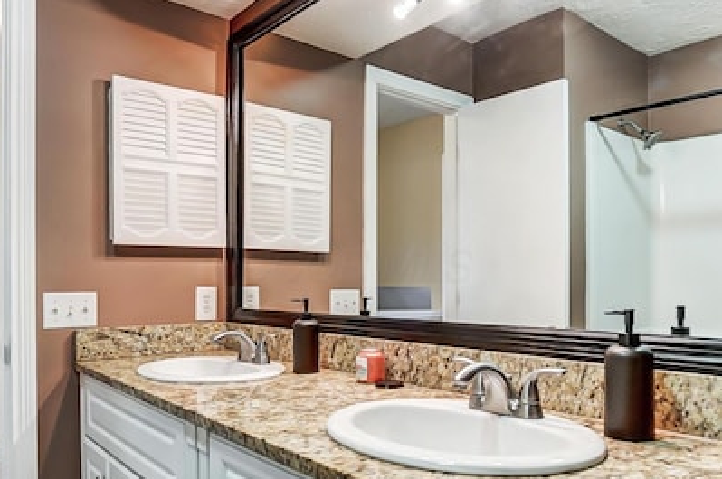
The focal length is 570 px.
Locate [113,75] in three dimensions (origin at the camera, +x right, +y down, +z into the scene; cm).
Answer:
(-86, -57, 200)

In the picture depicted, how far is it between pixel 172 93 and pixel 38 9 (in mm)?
471

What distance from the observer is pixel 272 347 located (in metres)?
1.99

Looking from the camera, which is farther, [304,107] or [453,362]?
[304,107]

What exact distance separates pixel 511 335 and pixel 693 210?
17.8 inches

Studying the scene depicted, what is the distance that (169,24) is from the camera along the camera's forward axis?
2.16 meters

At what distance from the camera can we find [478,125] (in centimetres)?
149

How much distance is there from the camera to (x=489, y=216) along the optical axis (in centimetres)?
146

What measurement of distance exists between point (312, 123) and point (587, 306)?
1.22 meters

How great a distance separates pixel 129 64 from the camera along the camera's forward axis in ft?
6.71

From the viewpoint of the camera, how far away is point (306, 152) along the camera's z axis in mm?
2083

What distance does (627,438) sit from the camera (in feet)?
3.11

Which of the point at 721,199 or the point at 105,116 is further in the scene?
the point at 105,116

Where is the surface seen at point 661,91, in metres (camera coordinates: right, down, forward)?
(0.59, -0.29, 1.14)

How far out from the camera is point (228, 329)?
7.24 ft

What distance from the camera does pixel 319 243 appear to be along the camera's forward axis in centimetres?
201

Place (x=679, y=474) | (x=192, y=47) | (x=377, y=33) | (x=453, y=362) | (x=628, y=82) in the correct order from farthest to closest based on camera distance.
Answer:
(x=192, y=47) > (x=377, y=33) > (x=453, y=362) > (x=628, y=82) > (x=679, y=474)

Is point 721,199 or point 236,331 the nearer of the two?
point 721,199

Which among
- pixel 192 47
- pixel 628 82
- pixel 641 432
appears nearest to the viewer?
pixel 641 432

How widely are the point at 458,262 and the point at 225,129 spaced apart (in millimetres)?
1197

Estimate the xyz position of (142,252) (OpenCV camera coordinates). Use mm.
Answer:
(-783, 47, 2037)

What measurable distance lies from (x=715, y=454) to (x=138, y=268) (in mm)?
1783

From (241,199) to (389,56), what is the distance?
82 centimetres
